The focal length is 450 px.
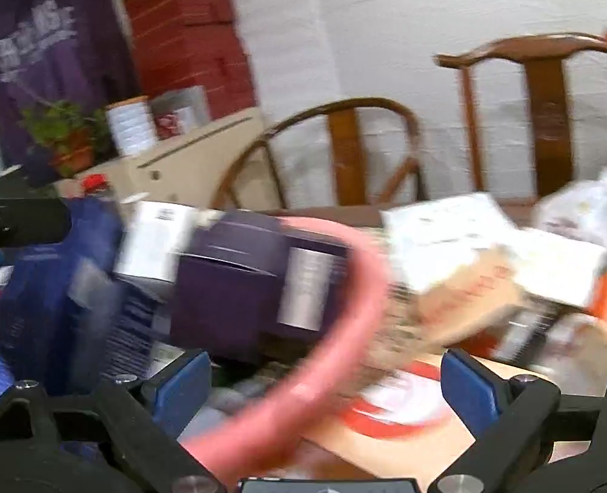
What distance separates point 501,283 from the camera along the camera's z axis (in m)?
0.28

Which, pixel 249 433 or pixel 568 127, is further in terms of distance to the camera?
pixel 568 127

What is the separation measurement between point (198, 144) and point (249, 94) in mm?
378

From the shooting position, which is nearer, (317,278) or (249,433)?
(249,433)

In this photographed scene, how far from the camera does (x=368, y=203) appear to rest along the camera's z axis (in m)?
1.48

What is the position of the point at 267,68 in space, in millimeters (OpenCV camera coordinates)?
(-139, -662, 1599)

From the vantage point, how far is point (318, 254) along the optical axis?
253mm

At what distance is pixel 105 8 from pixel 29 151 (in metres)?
0.74

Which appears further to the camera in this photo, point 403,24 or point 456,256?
point 403,24

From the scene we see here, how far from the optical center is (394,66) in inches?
53.99

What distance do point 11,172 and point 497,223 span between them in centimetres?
132.5

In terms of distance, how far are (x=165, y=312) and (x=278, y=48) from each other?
1.50 meters

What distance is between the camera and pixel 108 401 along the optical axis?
81 mm

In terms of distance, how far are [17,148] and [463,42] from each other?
1.52 meters

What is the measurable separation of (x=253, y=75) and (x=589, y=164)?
1.23m

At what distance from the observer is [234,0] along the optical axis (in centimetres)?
152.8

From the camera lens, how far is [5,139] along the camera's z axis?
53.35 inches

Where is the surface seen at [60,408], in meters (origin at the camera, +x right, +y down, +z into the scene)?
(-0.049, 0.032, 0.077)

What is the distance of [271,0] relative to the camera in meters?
1.47

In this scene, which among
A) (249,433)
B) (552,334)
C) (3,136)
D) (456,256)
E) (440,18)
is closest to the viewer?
(249,433)

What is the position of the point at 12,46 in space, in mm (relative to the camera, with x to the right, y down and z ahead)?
(-1090, -731, 1310)

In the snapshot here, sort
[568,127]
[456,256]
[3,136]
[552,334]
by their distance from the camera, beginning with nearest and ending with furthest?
[552,334], [456,256], [568,127], [3,136]

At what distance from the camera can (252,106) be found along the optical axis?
159.3 cm
